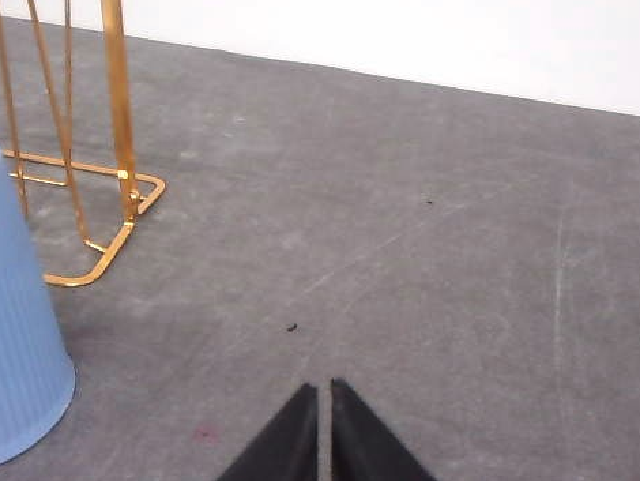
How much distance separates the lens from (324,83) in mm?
655

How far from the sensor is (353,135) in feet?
1.78

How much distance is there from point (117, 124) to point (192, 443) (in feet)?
0.59

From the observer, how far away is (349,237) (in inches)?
15.61

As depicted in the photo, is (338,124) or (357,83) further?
(357,83)

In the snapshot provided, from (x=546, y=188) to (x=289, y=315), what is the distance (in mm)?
274

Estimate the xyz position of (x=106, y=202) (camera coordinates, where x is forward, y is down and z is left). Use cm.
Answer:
(39.9, -2.4, 13.7)

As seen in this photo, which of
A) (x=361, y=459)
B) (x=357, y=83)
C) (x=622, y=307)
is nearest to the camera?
(x=361, y=459)

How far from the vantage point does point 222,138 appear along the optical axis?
504 mm

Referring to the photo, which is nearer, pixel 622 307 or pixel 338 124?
pixel 622 307

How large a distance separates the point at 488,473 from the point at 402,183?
26.2cm

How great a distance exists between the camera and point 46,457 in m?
0.24

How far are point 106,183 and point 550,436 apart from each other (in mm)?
314

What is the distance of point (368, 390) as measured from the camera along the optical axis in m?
0.28

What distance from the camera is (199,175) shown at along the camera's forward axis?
446mm

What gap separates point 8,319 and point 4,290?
11 millimetres

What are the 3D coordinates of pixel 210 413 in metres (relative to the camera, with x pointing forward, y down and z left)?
(0.262, 0.074, 0.047)

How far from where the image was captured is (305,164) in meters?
0.48

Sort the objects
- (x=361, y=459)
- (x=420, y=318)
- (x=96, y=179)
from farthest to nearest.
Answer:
(x=96, y=179) > (x=420, y=318) > (x=361, y=459)

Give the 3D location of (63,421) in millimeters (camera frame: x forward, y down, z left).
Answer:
(251, 74, 104)

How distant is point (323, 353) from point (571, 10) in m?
0.51

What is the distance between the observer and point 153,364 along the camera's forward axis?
282 millimetres

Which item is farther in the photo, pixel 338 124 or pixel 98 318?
pixel 338 124
